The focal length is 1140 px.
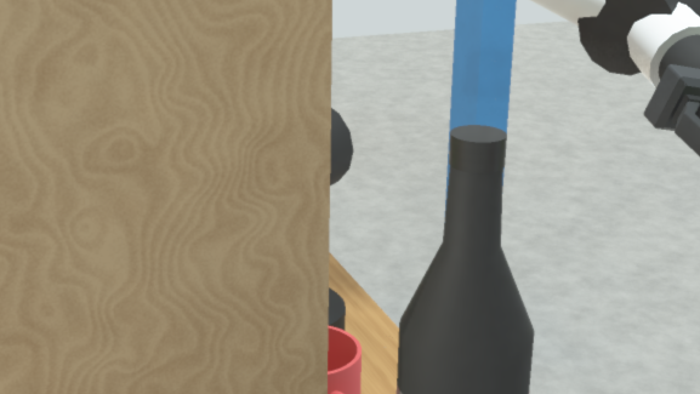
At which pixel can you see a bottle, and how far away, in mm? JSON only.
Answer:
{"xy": [465, 348], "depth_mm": 609}

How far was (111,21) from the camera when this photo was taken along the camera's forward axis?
502 millimetres

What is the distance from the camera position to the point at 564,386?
249.9 centimetres

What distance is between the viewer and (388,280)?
117.49 inches

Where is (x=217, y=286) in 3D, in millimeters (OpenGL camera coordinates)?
(-66, -45, -570)

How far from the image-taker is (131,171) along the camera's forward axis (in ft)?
1.738

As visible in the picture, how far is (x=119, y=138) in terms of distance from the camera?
0.522m

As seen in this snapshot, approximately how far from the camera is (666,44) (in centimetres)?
86.6

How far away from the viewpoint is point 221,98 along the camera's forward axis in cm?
53.7

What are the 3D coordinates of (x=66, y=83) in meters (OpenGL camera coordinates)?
(-0.125, 0.050, -0.503)

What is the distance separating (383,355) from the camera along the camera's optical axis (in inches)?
38.99
